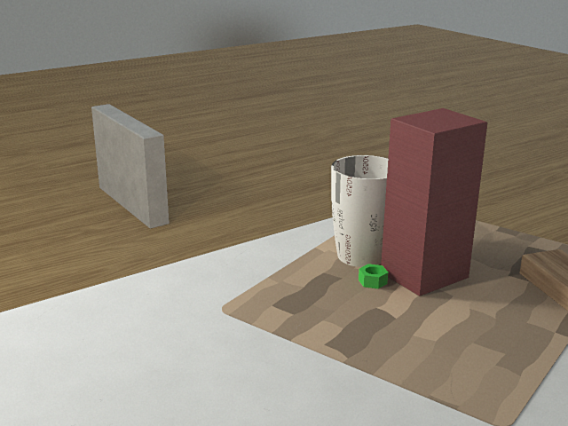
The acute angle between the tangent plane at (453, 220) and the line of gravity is 0°.
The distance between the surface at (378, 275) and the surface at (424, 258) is 5.2 cm.
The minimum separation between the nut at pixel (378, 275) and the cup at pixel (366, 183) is 1.5 cm.
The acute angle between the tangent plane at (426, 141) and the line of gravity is 0°.
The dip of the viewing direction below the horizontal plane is 24°.
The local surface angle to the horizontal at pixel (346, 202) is 87°.
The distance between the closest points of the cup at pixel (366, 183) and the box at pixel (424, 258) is 0.5 cm.
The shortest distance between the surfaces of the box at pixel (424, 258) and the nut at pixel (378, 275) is 0.4 cm.
